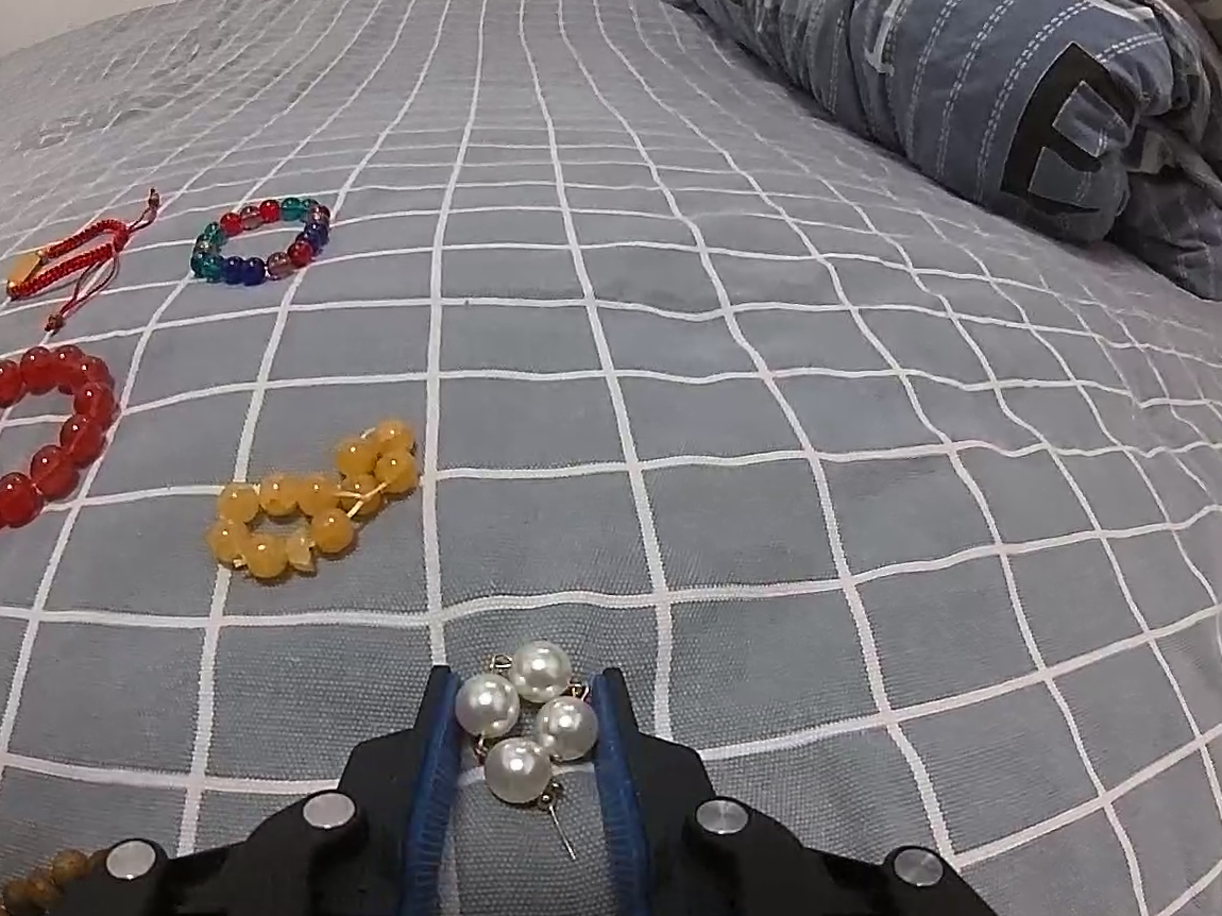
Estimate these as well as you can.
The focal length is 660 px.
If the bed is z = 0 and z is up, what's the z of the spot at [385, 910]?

40 millimeters

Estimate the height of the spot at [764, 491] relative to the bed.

0 millimeters

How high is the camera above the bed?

113 millimeters

